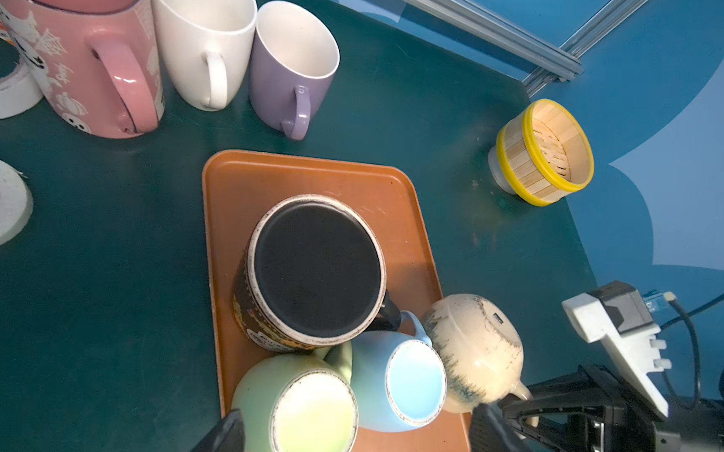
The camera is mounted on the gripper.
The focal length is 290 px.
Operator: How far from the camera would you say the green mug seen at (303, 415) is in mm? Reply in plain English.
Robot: The green mug seen at (303, 415) lies at roughly 167 mm from the camera.
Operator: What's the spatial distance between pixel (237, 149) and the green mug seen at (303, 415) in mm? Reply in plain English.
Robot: Taking depth into account, pixel (237, 149) and the green mug seen at (303, 415) are 264 mm apart.
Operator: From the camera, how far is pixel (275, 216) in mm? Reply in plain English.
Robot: In this image, the depth of pixel (275, 216) is roughly 194 mm.
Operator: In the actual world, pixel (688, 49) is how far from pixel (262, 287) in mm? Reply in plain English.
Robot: Pixel (688, 49) and pixel (262, 287) sit about 807 mm from each other.
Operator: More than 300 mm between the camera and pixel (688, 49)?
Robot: yep
